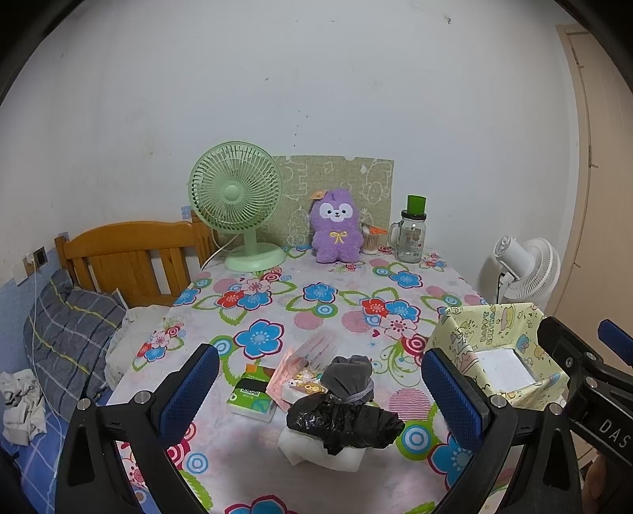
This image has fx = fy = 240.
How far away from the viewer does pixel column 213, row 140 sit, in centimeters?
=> 60.9
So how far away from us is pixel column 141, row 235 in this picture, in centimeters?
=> 69.0
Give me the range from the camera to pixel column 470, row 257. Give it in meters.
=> 0.818
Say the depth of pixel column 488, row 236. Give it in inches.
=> 30.7
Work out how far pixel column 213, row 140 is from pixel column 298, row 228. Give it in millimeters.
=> 398
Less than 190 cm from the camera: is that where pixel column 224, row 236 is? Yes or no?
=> Yes.
